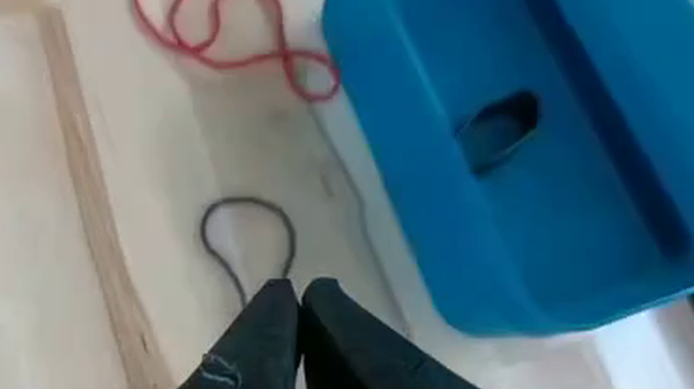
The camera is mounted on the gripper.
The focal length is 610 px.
more remote of the spot at <498, 251> and the blue basket seen at <498, 126>: The blue basket seen at <498, 126>.
distance from camera to the spot at <285, 90>: 0.27 meters.
less depth (the spot at <636, 240> vs the spot at <42, 100>): The spot at <42, 100>.
nearer item, the spot at <631, 113> vs the spot at <28, 146>: The spot at <28, 146>.
